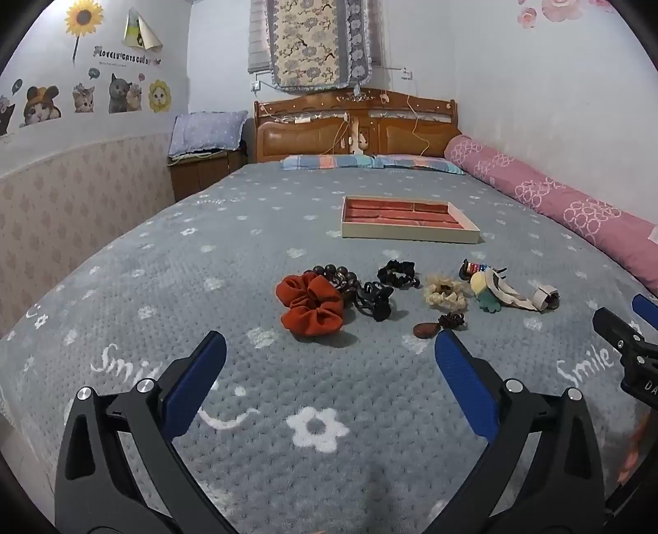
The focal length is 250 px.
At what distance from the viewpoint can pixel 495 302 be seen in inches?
12.73

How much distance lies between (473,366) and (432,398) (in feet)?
0.543

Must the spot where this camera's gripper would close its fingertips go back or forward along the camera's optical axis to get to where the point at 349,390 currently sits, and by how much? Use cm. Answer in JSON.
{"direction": "forward", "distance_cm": 9.3}

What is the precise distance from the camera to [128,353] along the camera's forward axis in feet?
0.766

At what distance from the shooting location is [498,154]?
1295 mm

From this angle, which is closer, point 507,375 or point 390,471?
point 390,471

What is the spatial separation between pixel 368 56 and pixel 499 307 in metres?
2.126

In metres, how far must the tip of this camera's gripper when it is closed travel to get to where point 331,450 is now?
0.125

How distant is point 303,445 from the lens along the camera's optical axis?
0.558ft

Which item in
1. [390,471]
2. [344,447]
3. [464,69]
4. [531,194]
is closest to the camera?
[390,471]

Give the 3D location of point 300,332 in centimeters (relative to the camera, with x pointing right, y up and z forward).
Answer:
(-3.3, -8.2, 28.6)

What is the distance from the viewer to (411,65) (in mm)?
1666

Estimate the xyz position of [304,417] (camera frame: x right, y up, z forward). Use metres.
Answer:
(-0.022, -0.139, 0.196)

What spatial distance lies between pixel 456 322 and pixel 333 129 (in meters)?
1.959

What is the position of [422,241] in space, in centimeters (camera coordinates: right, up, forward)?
(20.7, 4.5, 54.0)

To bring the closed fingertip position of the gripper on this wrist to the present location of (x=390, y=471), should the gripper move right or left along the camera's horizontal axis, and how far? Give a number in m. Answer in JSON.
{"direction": "right", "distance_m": 0.049}

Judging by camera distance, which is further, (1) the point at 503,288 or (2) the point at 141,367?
(1) the point at 503,288

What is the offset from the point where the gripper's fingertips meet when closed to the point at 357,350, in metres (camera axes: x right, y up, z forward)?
(0.033, -0.067, 0.147)

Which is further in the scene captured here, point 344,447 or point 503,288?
point 503,288

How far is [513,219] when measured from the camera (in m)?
0.696

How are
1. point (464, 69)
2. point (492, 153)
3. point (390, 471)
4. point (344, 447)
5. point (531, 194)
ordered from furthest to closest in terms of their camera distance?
point (464, 69), point (492, 153), point (531, 194), point (344, 447), point (390, 471)

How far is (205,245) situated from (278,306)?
0.303 metres

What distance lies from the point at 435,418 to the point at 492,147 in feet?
6.198

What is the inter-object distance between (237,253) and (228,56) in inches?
92.37

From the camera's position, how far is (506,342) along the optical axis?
0.849 feet

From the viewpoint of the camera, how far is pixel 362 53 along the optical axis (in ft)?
5.087

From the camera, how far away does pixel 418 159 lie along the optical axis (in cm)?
166.1
